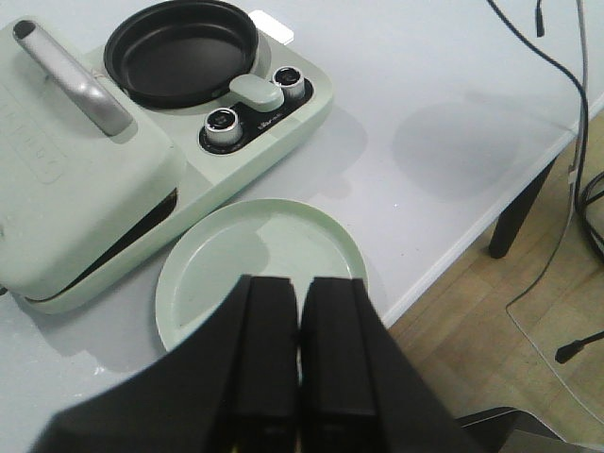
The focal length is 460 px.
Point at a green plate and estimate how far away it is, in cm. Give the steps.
Pixel: (226, 260)
Edge pixels: (157, 289), (350, 236)
Apparent span = √((350 - 157)² + (289 - 236)²) = 200 px
Real span ≈ 17.6 cm
Depth = focal length · real span / apparent span = 460 · 17.6 / 200 = 40.5 cm
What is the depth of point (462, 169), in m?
0.485
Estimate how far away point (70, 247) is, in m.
0.342
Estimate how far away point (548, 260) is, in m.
1.282
